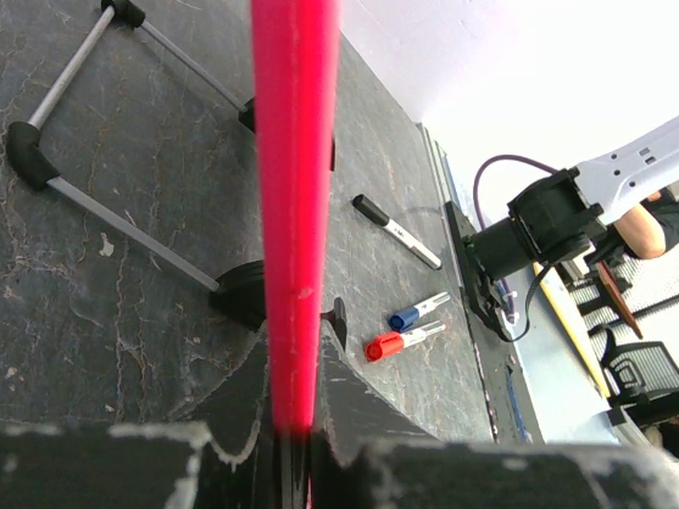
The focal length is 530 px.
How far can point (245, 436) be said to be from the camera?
2.85 inches

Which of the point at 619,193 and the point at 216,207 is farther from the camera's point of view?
the point at 619,193

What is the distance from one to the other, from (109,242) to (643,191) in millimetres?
534

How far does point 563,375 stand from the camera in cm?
80.2

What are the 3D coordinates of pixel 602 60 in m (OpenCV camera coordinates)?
(0.387, -0.288, 0.810)

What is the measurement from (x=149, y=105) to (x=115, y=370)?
152mm

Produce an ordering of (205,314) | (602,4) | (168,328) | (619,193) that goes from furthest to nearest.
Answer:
(602,4) → (619,193) → (205,314) → (168,328)

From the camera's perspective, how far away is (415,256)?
509 millimetres

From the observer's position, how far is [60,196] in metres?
0.192

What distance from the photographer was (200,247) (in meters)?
0.247

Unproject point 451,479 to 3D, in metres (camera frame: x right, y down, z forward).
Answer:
(0.007, 0.014, 0.034)

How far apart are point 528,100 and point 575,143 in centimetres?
12.7

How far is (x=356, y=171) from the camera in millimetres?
490

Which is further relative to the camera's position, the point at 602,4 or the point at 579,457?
the point at 602,4

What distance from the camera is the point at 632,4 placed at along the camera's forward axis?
0.756 metres

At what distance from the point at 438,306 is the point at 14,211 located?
1.251 ft

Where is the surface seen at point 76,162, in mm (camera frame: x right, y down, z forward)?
(-107, -38, 208)

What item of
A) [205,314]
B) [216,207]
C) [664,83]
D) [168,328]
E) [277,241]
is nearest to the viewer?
[277,241]

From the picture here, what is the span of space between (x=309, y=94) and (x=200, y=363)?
18.0 cm

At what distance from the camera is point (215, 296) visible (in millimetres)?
236

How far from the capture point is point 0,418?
138 mm

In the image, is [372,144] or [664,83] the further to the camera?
[664,83]

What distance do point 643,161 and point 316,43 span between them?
0.588 meters
